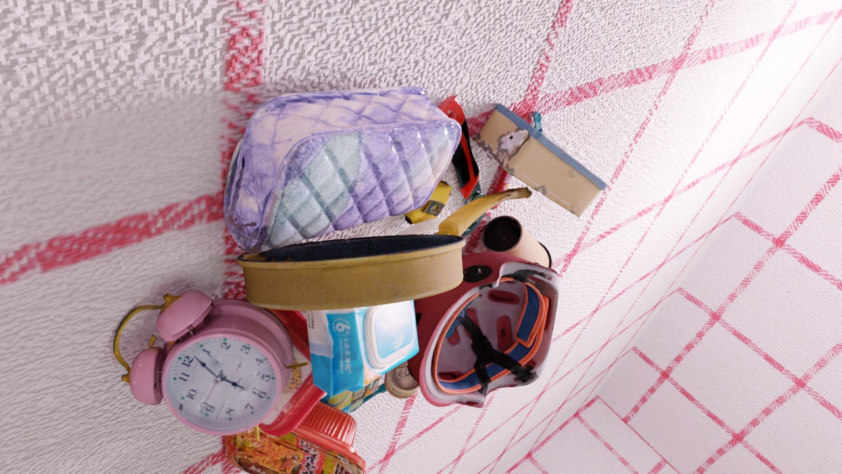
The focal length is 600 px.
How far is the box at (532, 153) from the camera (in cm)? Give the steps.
Opposite edges: (485, 122), (591, 204)
Actual size ≈ 16.0 cm
Size in the image = √((591 − 485)² + (204 − 122)²) = 134 px
Depth = focal length × actual size / size in the image = 600 × 16.0 / 134 = 71.6 cm
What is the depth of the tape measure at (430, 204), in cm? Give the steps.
Opposite edges: (410, 223), (450, 185)
Actual size ≈ 6.4 cm
Size in the image = √((450 − 410)² + (223 − 185)²) = 55 px
Depth = focal length × actual size / size in the image = 600 × 6.4 / 55 = 69.8 cm
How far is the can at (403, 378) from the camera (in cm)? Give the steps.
Opposite edges: (393, 368), (408, 397)
Actual size ≈ 5.1 cm
Size in the image = √((408 − 393)² + (397 − 368)²) = 33 px
Depth = focal length × actual size / size in the image = 600 × 5.1 / 33 = 92.7 cm
